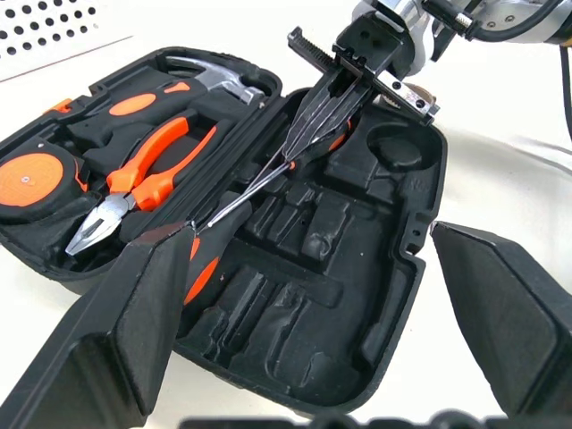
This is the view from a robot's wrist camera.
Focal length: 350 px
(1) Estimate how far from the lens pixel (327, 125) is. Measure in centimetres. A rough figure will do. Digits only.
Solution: 24
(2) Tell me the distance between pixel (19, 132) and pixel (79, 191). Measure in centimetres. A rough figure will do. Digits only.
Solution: 7
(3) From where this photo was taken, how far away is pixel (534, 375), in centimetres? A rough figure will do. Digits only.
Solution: 6
